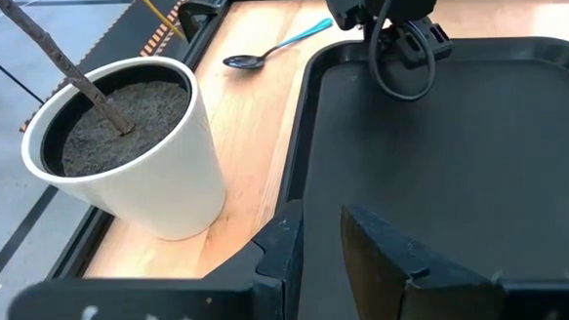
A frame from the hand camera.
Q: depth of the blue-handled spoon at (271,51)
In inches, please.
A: It's roughly 19 inches from the lens.
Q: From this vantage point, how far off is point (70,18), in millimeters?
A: Its depth is about 2552 millimeters.
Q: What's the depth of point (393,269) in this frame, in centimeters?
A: I'd say 6 centimeters.
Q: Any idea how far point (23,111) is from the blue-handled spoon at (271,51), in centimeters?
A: Best guess: 210 centimeters.
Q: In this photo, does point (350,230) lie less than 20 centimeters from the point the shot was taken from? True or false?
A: True.
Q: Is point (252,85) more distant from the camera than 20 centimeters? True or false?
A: True.
